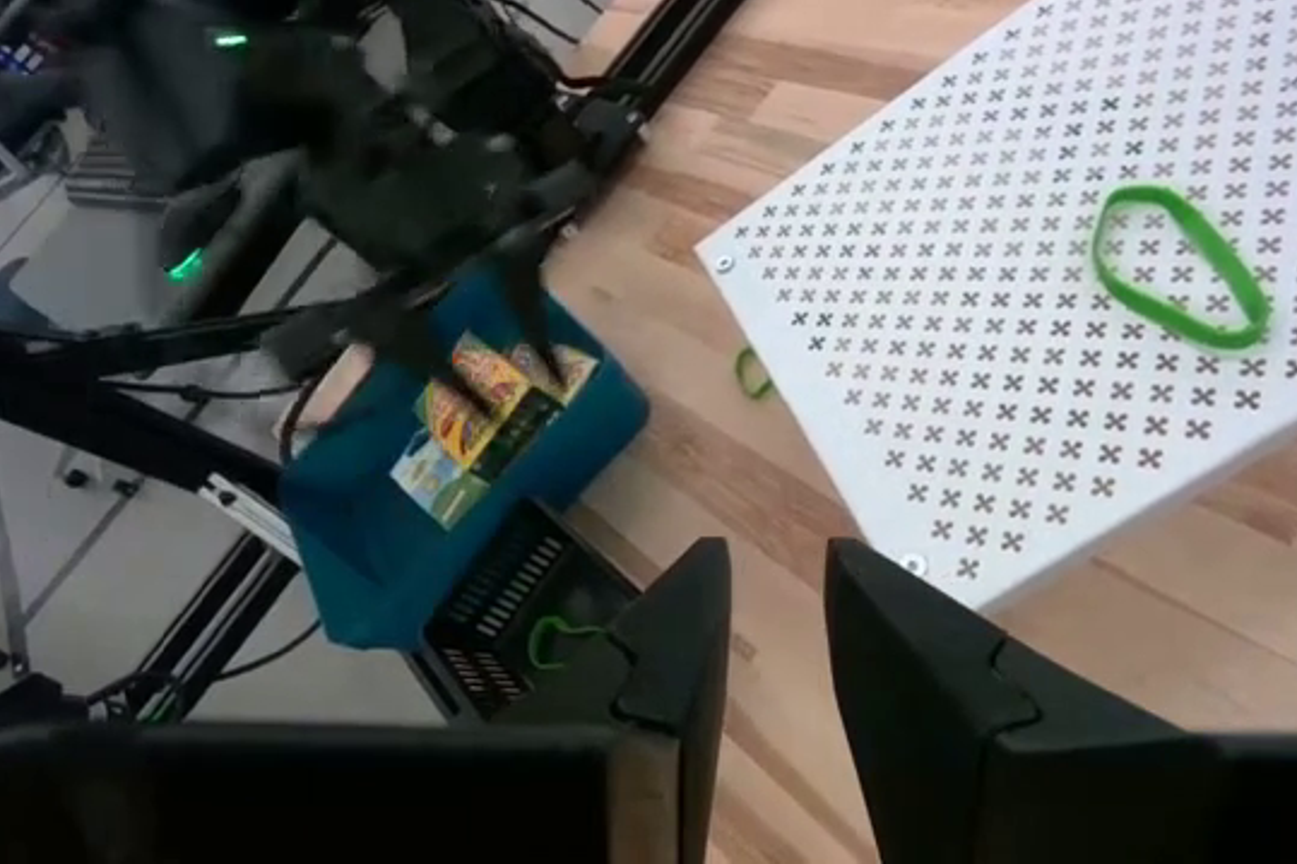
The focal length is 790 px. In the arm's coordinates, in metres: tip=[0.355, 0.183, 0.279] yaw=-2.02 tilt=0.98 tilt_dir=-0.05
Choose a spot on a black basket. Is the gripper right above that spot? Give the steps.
Black basket: at (540, 573)
Going straight down, the gripper lands at: (1001, 725)
Gap right in the picture ≈ -0.283 m
Gap up in the picture ≈ 0.131 m
Picture right, in the arm's axes = (cos(yaw), sin(yaw)) = (cos(-2.02), sin(-2.02)) = (-0.434, -0.901)
Picture up, in the arm's axes = (-sin(yaw), cos(yaw)) = (0.901, -0.434)
Move = gap right · picture right + gap up · picture up = -0.283 · (-0.434, -0.901) + 0.131 · (0.901, -0.434) = (0.241, 0.198) m
Goal = tip + move = (0.355, 0.183) + (0.241, 0.198) = (0.596, 0.381) m
Distance to move = √(0.241² + 0.198²) = 0.312 m
Lined up (within 0.02 m)? 0.312 ≥ 0.02, so no
